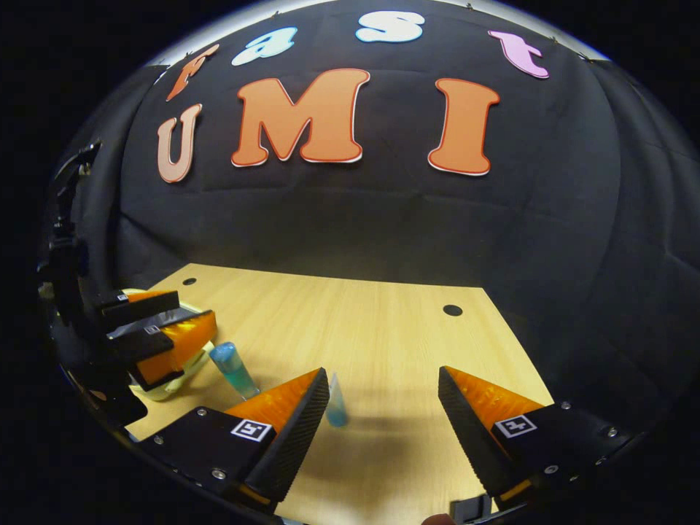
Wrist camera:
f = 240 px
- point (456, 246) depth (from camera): 0.586 meters
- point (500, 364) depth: 0.335 meters
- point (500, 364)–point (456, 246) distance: 0.371 meters
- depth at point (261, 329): 0.465 meters
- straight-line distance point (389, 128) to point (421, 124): 0.077 meters
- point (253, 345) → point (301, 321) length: 0.125 meters
